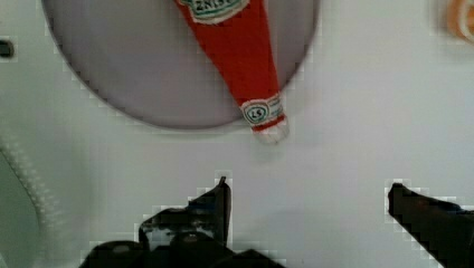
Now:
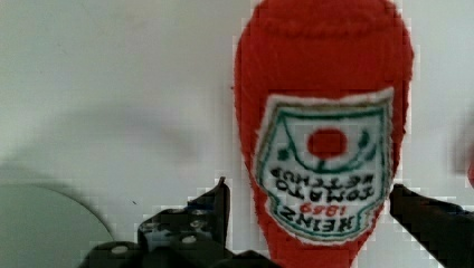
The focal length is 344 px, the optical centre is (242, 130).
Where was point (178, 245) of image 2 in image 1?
on the gripper
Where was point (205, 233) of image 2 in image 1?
on the gripper
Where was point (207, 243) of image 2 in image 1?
on the gripper
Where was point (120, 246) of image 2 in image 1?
on the gripper
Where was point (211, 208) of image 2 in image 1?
on the gripper
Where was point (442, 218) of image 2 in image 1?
on the gripper
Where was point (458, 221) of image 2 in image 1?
on the gripper
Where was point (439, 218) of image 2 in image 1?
on the gripper
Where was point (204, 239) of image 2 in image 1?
on the gripper
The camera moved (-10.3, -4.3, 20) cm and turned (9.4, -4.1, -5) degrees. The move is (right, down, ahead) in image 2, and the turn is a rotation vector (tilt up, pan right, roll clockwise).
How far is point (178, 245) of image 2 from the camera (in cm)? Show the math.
Match in image 1: it moves with the camera, so can't triangulate
Depth ≈ 10.0 cm
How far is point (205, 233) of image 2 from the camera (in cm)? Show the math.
Match in image 1: it moves with the camera, so can't triangulate
Depth ≈ 10.6 cm
